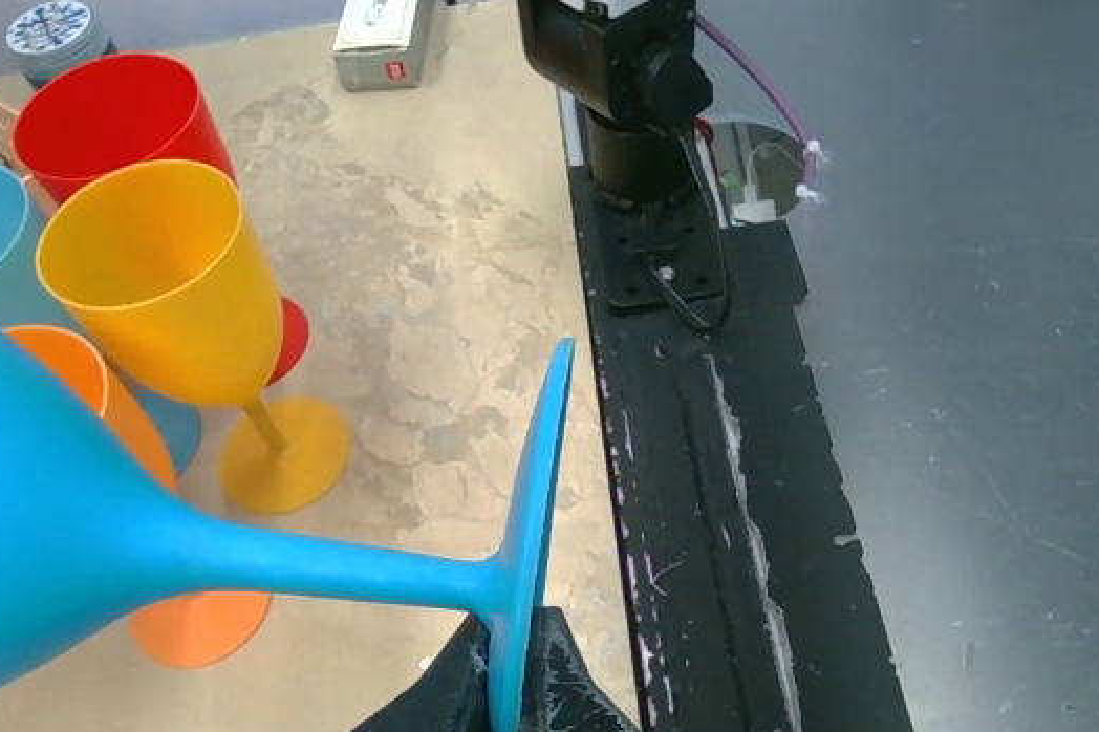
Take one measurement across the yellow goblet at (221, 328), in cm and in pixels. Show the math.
Actual size ≈ 18.2 cm
Edge pixels: (94, 182), (343, 468)
Size in pixels = sqrt((343 - 94)^2 + (468 - 182)^2) = 379 px
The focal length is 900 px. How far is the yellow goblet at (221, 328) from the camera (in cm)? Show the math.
Depth = focal length * actual size / size in pixels = 900 * 18.2 / 379 = 43.2 cm
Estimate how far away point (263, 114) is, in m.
0.65
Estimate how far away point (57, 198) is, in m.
0.40
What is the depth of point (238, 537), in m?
0.13
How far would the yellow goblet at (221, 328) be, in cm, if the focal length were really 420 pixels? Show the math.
Depth = focal length * actual size / size in pixels = 420 * 18.2 / 379 = 20.2 cm
